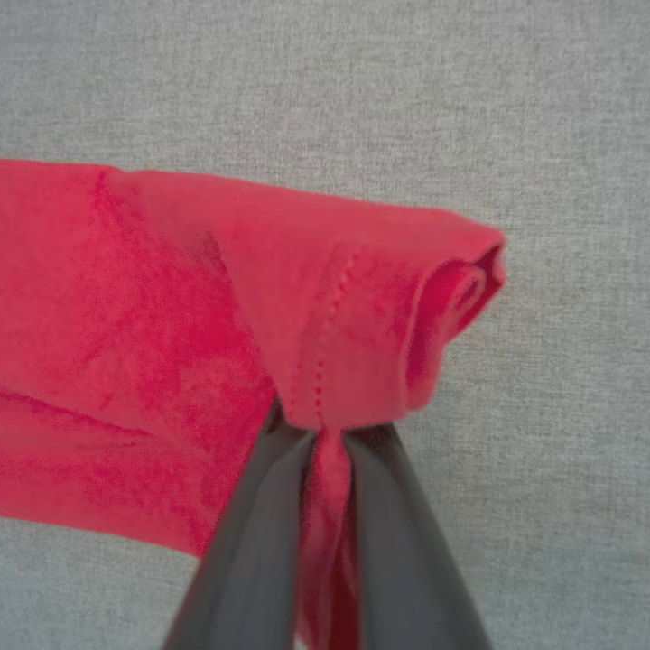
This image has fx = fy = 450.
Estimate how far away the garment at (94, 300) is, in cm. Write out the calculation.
True span ≈ 14.6 cm
Opposite edges: (26, 518), (135, 172)
Apparent span = √((135 - 26)² + (518 - 172)²) = 363 px
Depth = focal length × true span / apparent span = 450 × 14.6 / 363 = 18.1 cm
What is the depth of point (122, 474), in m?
0.168
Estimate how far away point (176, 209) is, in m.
0.149
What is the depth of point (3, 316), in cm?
17.3
